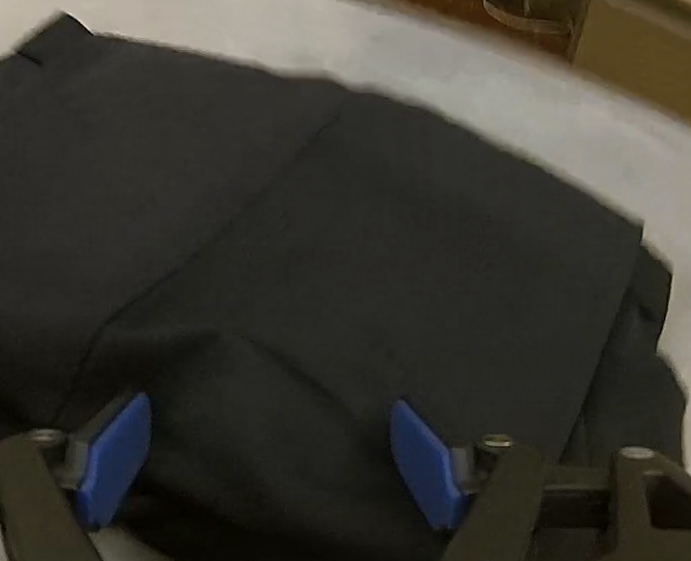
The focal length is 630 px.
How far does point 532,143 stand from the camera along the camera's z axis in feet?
1.247

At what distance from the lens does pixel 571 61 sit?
1.398 metres

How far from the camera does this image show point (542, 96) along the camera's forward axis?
1.447 ft

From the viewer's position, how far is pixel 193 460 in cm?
15.1

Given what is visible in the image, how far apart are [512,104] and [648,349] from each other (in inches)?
9.40

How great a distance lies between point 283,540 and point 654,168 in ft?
1.217

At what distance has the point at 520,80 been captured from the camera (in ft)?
1.494

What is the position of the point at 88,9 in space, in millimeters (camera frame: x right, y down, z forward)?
(-202, -220, 446)

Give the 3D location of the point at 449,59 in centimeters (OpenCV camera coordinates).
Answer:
(8.2, -16.7, 45.8)

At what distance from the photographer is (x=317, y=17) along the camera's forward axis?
0.484m

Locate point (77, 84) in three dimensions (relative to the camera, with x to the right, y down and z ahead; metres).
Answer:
(-0.137, -0.102, 0.296)

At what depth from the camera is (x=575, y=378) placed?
181mm

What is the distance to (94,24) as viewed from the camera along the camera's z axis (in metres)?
0.424

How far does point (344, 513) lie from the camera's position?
133 millimetres

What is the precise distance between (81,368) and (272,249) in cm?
8.1
